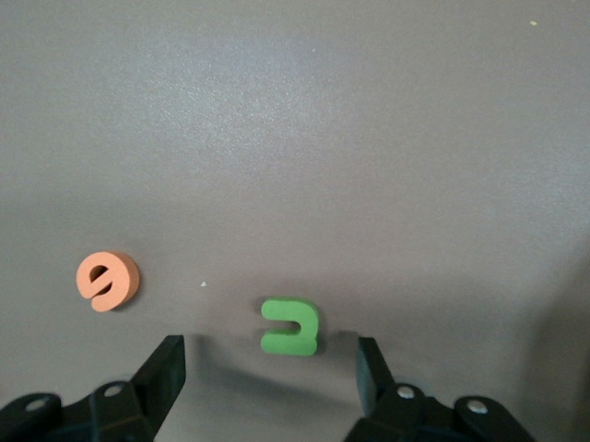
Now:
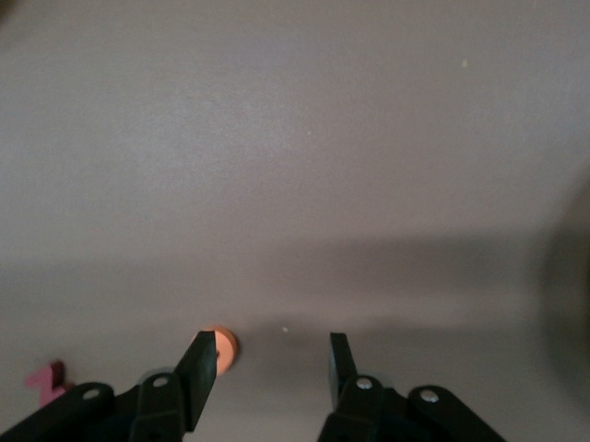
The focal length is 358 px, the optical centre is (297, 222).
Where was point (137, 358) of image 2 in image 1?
[15, 261]
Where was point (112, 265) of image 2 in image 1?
[25, 137]
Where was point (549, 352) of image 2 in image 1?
[518, 422]
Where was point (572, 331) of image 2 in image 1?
[554, 406]
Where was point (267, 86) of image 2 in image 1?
out of view
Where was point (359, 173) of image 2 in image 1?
[359, 121]
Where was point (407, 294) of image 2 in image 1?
[367, 290]
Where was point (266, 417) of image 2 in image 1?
hidden
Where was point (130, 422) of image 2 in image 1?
on the gripper
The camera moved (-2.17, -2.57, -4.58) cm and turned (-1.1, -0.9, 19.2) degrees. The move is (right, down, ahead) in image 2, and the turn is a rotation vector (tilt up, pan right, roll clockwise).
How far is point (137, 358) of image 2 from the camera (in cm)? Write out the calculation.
Same point in image 1: (15, 261)
Lens distortion: small
Without the rotation = (15, 261) rotated by (1.1, 0.9, -19.2) degrees = (52, 342)
Parallax in x = 52 - 137 = -85 px
Pixels from centre = 52 - 297 = -245 px
Depth = (focal length * move right - pixels from centre * move ahead) / parallax = (358 * (-2.17) - (-245) * (-4.58)) / (-85) = (-776.86 - 1122.1) / (-85) = -1898.96 / (-85) = 22.3 cm
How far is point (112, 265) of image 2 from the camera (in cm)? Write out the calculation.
Same point in image 1: (25, 137)
Lens distortion: small
Without the rotation = (25, 137) rotated by (1.1, 0.9, -19.2) degrees = (19, 223)
Parallax in x = 19 - 112 = -93 px
Pixels from centre = 19 - 297 = -278 px
Depth = (focal length * move right - pixels from centre * move ahead) / parallax = (358 * (-2.17) - (-278) * (-4.58)) / (-93) = (-776.86 - 1273.24) / (-93) = -2050.1 / (-93) = 22.0 cm
